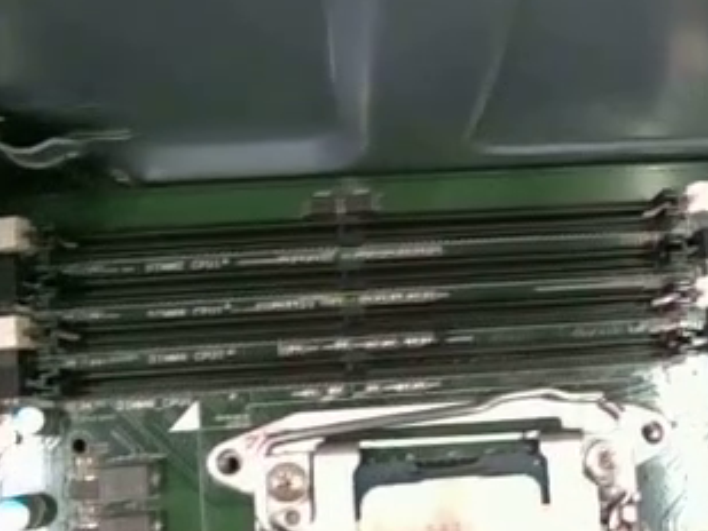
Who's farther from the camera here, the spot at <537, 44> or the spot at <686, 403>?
The spot at <686, 403>.
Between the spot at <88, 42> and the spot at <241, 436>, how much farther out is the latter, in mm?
50 millimeters.
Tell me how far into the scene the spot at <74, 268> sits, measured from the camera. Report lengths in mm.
203 millimeters.
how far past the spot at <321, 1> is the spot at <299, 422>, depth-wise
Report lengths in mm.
61 millimeters.
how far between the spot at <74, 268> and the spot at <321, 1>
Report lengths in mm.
95 millimeters.
